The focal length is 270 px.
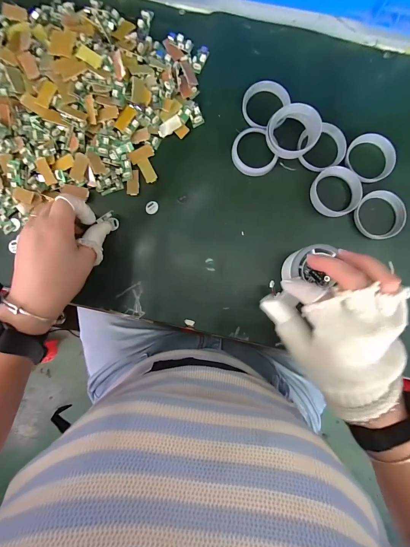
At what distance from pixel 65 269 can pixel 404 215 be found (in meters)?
0.398

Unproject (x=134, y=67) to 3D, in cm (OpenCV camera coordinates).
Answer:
(-8.9, -26.0, 33.5)

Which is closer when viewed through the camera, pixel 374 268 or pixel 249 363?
pixel 374 268

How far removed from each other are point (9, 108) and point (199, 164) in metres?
0.243

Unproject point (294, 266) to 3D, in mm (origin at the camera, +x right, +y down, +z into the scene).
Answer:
(96, -8, 286)

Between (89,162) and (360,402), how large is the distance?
0.385m

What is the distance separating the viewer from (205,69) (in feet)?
1.140

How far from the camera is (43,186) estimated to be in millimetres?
331

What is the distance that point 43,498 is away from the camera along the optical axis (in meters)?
0.178

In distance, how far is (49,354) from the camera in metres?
1.074

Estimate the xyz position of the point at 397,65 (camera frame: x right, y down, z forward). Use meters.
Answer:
(0.253, -0.273, 0.349)

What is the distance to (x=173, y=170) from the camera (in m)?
0.335

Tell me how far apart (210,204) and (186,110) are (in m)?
0.125

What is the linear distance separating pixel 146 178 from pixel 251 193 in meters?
0.134

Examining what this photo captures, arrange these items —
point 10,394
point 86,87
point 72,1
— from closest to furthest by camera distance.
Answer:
point 10,394 → point 86,87 → point 72,1

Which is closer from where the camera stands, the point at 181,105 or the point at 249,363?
the point at 181,105

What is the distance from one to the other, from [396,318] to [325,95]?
0.306 metres

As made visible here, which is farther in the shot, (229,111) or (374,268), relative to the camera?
(229,111)

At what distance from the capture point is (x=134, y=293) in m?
0.323

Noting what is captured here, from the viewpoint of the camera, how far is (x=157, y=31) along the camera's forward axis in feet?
1.163

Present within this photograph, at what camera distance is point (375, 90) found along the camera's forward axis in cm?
35.4

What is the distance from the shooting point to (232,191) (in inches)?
13.20

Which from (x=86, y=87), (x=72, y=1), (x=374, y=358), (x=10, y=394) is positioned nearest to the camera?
(x=374, y=358)
